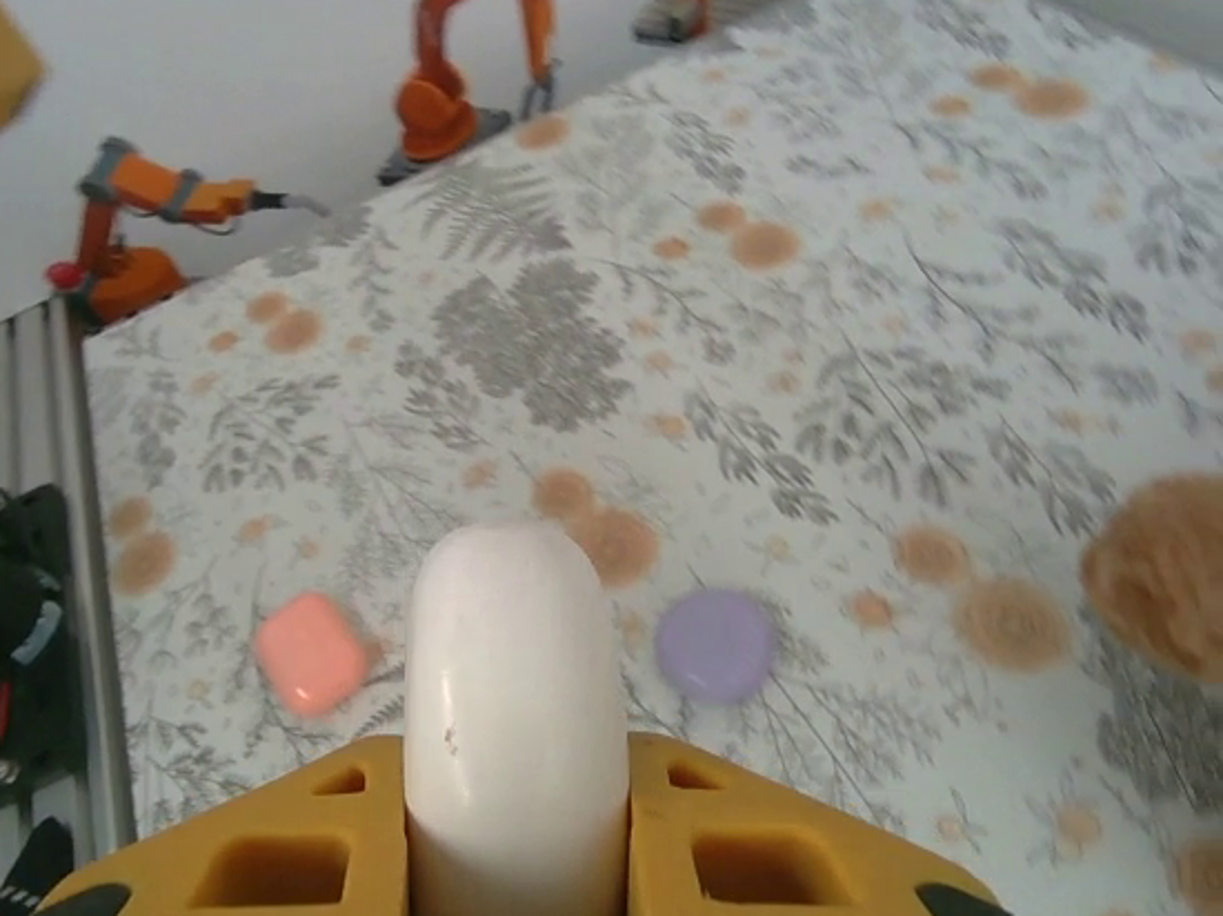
width of the purple disc seen at <717, 641> ... 48 mm
measured depth of the purple disc seen at <717, 641> ... 361 mm
